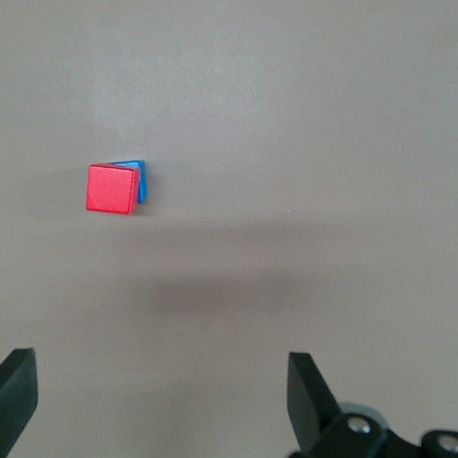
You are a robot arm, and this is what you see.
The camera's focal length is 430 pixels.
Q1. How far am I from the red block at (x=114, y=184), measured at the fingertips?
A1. The red block at (x=114, y=184) is located 30.8 centimeters from the end effector's fingertips.

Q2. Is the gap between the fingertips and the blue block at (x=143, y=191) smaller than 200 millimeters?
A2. No

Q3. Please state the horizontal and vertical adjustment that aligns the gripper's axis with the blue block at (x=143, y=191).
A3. Aligning the claw with the blue block at (x=143, y=191) in gripper coordinates takes 4.7 centimeters to the left and 3.5 centimeters up.

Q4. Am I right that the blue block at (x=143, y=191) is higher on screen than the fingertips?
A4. Yes.

